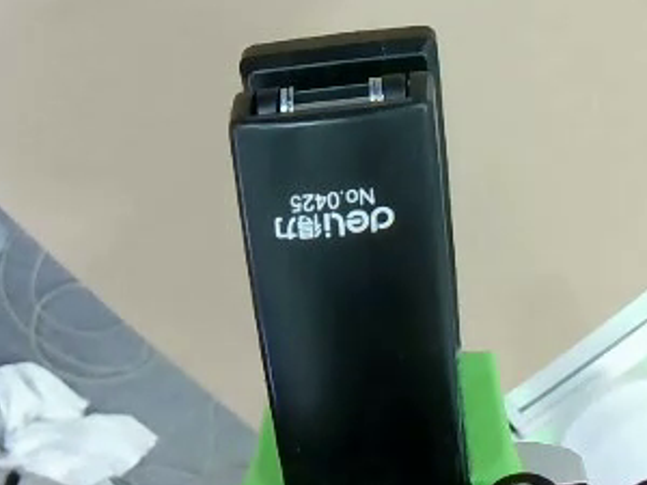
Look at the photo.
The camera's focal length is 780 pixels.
Query: the surface at (566,100) further from lens than the surface at (331,447)
Answer yes or no.
Result: yes
Query: the surface at (52,311) further from lens than the black stapler seen at (348,289)
Answer yes or no.
Result: yes
Query: the surface at (512,326) further from lens than the surface at (356,184)
Answer yes or no.
Result: yes
